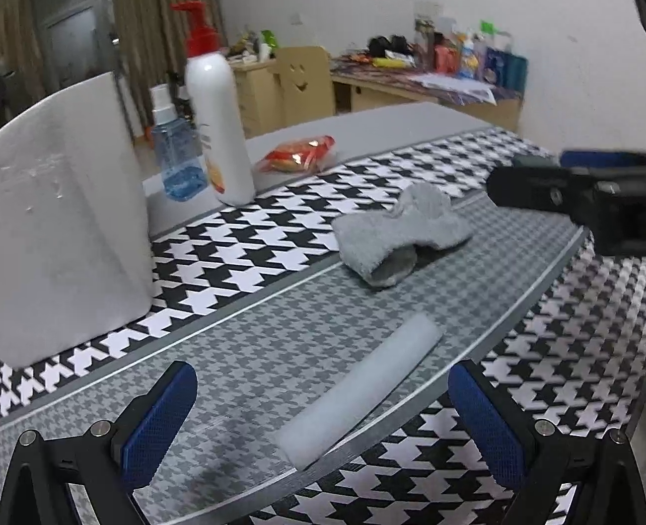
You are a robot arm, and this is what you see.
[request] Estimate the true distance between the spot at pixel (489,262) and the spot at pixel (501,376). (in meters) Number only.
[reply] 0.096
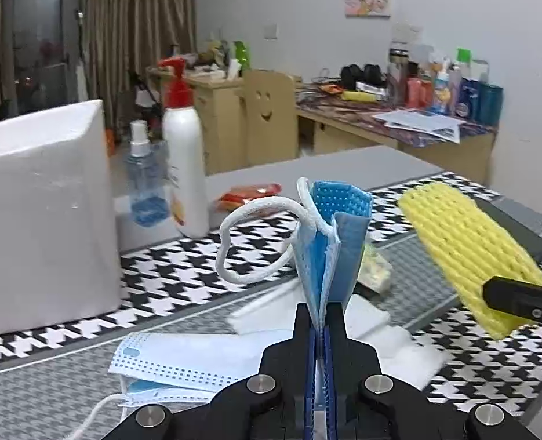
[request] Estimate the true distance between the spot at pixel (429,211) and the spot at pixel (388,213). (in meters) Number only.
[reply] 0.259
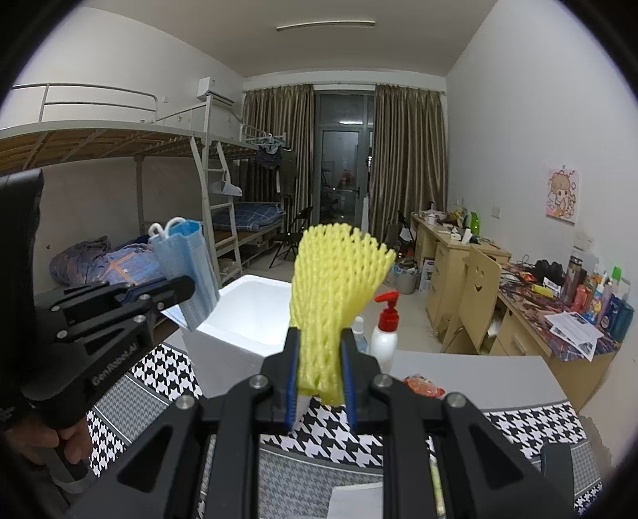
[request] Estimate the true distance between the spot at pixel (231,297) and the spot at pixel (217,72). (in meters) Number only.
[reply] 4.020
